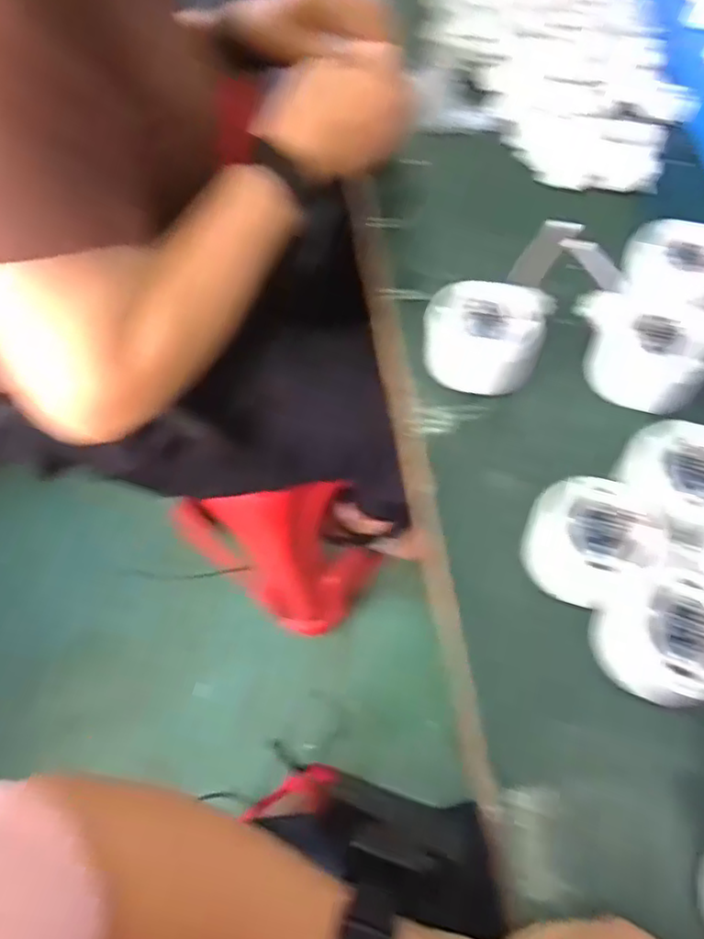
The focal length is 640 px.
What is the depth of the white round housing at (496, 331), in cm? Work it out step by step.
Edge pixels: (423, 338), (544, 338)
True size ≈ 8.1 cm
Apparent size = 544 - 423 = 121 px
Depth = focal length * true size / apparent size = 640 * 8.1 / 121 = 42.8 cm
